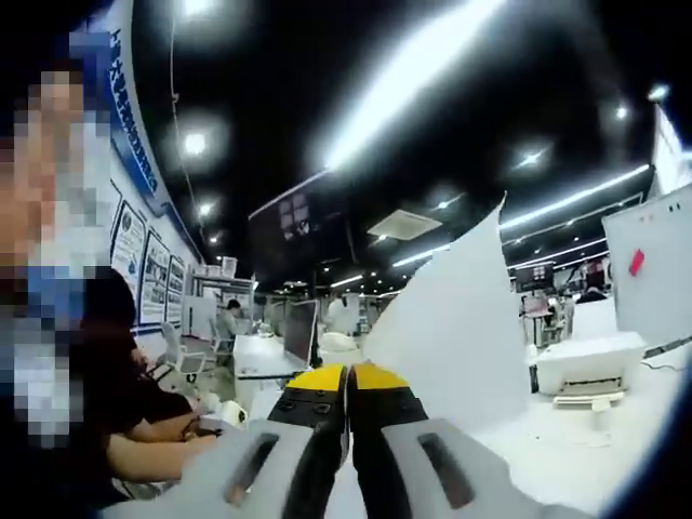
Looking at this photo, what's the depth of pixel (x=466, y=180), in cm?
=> about 266.2 centimeters
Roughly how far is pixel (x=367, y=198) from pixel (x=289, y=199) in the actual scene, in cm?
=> about 241.1 centimeters
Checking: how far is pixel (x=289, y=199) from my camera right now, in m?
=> about 0.881 meters
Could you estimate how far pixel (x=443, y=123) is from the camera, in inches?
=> about 73.5 inches
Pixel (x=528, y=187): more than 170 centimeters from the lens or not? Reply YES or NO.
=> YES
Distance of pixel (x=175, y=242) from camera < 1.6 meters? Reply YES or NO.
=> NO
